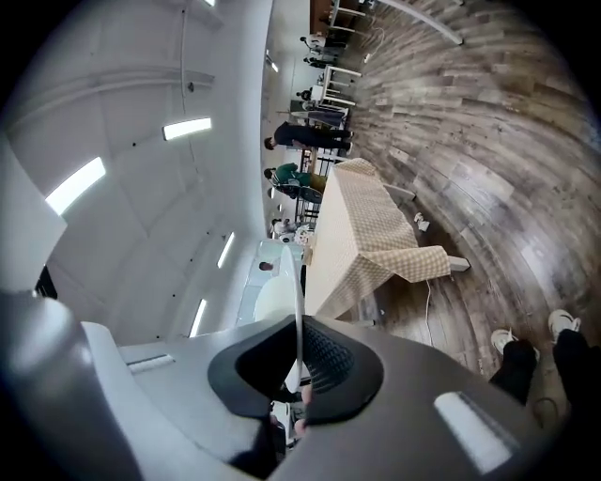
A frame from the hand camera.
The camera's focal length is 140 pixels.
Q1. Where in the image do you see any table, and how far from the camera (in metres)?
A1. x=362, y=236, 0.45 m

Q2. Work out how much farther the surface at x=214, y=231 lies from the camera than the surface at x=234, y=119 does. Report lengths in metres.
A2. About 1.53 m

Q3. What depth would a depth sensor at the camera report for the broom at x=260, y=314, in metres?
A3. Broom not visible

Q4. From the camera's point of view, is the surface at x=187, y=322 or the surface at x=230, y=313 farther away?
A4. The surface at x=230, y=313

